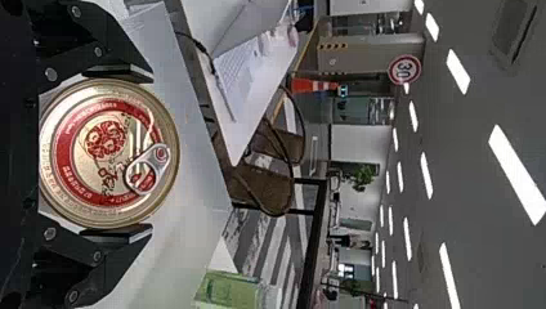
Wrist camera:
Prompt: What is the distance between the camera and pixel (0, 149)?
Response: About 7.3 centimeters

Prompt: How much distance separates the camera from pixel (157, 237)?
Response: About 42.4 centimeters

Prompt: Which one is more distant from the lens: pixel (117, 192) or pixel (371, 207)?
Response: Pixel (371, 207)

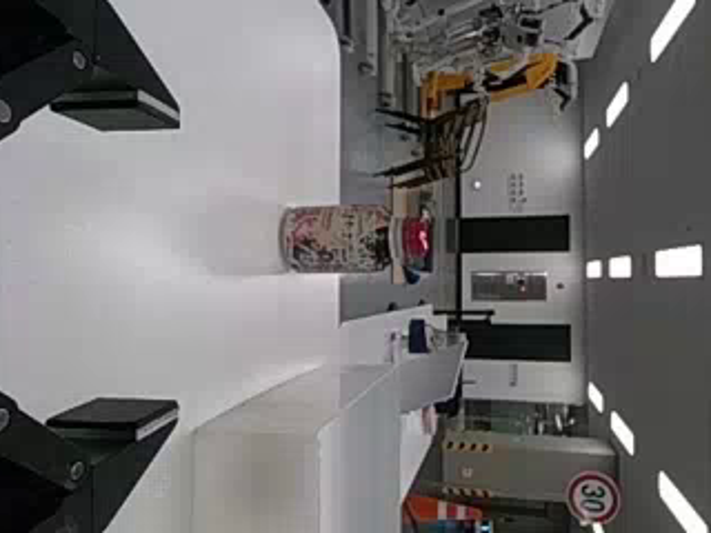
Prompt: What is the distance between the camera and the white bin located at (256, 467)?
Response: About 31.5 centimeters

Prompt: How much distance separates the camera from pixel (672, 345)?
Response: About 449.5 centimeters

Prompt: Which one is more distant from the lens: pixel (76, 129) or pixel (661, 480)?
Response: Pixel (661, 480)

